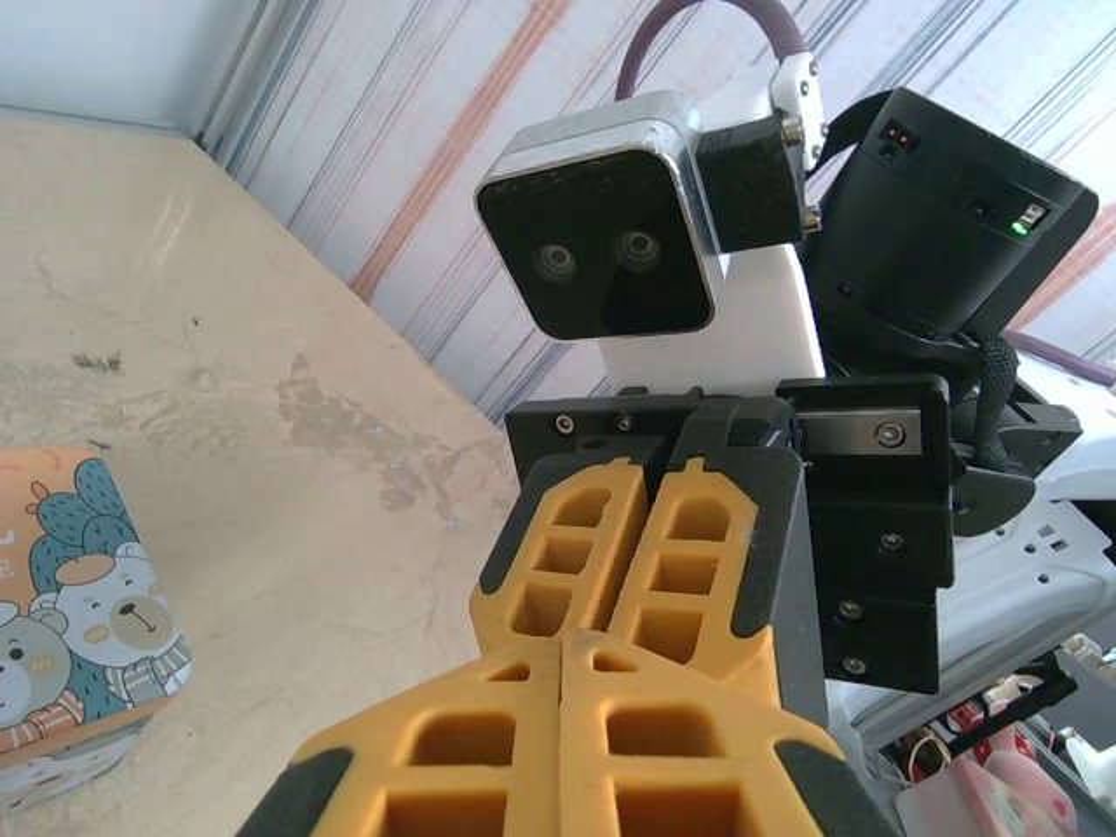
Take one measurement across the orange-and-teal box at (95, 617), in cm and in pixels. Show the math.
Real span ≈ 13.6 cm
Endpoints: (95, 457), (95, 776)
Span in the image = 776 − 457 = 319 px
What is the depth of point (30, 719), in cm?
22.8
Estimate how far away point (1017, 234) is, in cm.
17.3
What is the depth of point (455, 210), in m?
0.759
